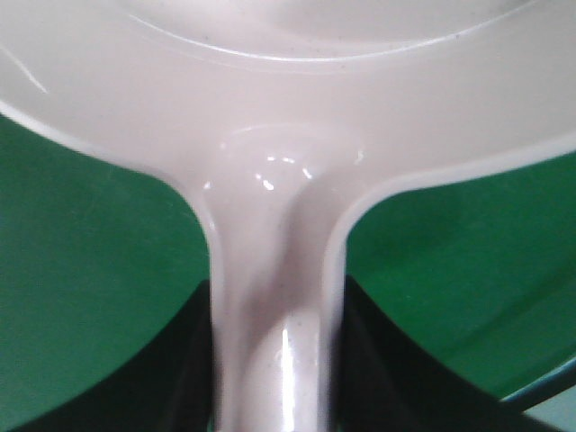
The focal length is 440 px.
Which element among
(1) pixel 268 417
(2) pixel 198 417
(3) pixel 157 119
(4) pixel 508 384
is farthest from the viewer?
(4) pixel 508 384

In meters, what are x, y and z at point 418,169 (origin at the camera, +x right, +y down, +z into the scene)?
(0.035, -0.007, 0.110)

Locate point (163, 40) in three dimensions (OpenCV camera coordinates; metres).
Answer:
(-0.032, -0.045, 0.129)

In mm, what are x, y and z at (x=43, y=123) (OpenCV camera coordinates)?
(-57, -18, 112)

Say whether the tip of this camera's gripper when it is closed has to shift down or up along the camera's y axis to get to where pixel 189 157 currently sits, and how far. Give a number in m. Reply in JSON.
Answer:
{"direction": "up", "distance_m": 0.040}

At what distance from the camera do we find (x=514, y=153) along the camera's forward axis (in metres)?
0.127

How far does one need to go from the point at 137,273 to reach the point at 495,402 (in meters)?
0.185

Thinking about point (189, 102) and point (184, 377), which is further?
point (189, 102)

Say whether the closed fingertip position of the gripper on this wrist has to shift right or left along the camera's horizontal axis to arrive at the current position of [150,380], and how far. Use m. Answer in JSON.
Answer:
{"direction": "left", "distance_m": 0.020}

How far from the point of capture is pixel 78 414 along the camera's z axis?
6.3 centimetres

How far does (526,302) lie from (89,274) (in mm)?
203

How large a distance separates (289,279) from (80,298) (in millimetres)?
170

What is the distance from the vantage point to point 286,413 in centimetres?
9.9

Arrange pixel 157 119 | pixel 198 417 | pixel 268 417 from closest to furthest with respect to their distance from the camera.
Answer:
pixel 198 417 → pixel 268 417 → pixel 157 119

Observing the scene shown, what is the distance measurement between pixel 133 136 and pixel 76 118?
14 millimetres

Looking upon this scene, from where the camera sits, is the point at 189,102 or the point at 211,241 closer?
the point at 211,241

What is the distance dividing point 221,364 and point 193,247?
0.128 meters

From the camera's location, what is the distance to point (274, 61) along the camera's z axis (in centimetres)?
13.3

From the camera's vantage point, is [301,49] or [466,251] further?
[466,251]

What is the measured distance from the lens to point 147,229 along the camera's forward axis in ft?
0.671

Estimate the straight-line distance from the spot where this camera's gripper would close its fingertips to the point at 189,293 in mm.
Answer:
105

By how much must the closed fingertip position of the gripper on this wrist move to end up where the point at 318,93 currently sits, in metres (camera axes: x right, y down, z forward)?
(0.012, -0.060, 0.007)

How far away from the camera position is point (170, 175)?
109mm

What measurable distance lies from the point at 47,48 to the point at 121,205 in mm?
97

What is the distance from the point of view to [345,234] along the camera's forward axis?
0.327 ft

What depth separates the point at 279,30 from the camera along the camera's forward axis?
13.0 cm

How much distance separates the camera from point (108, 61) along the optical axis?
0.119 meters
